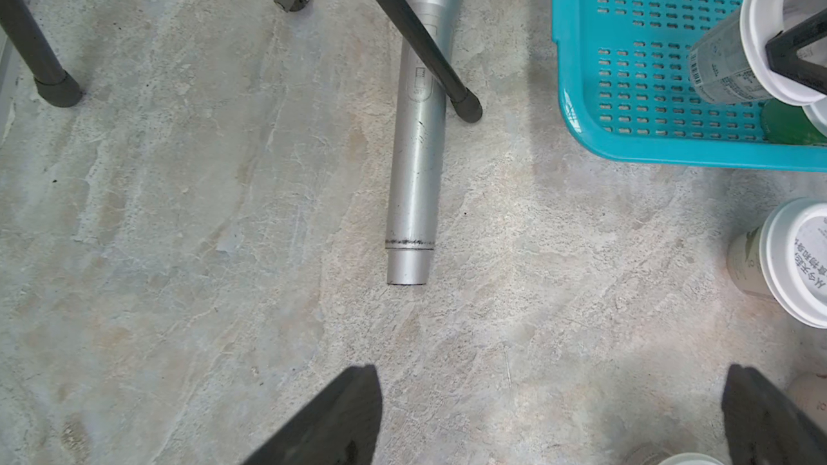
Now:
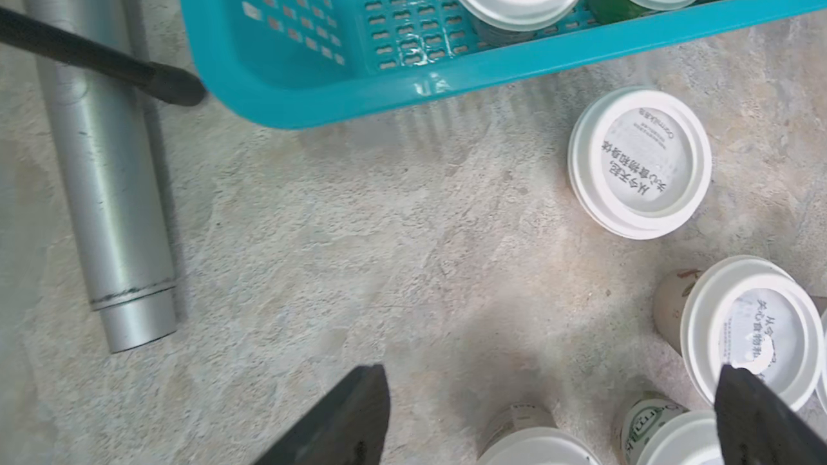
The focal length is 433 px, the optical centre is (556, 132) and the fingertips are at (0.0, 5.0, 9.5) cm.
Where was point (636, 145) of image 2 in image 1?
[818, 246]
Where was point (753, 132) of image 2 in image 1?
out of view
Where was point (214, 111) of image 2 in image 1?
[480, 130]
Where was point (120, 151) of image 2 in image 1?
[434, 141]
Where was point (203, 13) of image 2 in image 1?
[572, 60]
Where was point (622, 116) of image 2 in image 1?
[811, 219]
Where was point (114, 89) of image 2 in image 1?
[441, 98]
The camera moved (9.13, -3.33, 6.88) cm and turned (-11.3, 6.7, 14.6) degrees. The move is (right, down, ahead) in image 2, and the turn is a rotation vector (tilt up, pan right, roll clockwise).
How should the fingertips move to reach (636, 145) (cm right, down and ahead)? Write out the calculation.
Same point in image 1: (818, 246)
Lens distortion: small
Corrected for the turn = (818, 246) rotated by (11.3, -6.7, -14.6) degrees = (758, 97)
Parallax in x = 758 − 636 = 122 px
Pixels from centre = 758 − 556 = 202 px
Depth = (focal length × move right − pixels from centre × move ahead) / parallax = (433 × 9.13 − 202 × 6.88) / 122 = (3953.29 − 1389.76) / 122 = 2563.53 / 122 = 21.0 cm
Right of the camera = (x − centre x) × depth / focal length = (636 − 556) × 21.0 / 433 = 3.9 cm
Down from the camera = (y − centre y) × depth / focal length = (145 − 132) × 21.0 / 433 = 0.6 cm
Offset = (right, down, depth) − fingertips = (3.9, 0.6, 21.0) − (0.0, 5.0, 9.5) = (3.9, -4.4, 11.5) cm
Between the fingers? no
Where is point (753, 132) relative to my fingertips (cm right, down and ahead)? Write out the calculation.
Same point in image 1: out of view, so can't triangulate
Depth by eye ≈ 30.3 cm
Right of the camera = (x − centre x) × depth / focal length = (753 − 556) × 30.3 / 433 = 13.8 cm
Down from the camera = (y − centre y) × depth / focal length = (132 − 132) × 30.3 / 433 = 0.0 cm
Offset = (right, down, depth) − fingertips = (13.8, 0.0, 30.3) − (0.0, 5.0, 9.5) = (13.8, -5.0, 20.8) cm
Between the fingers? no
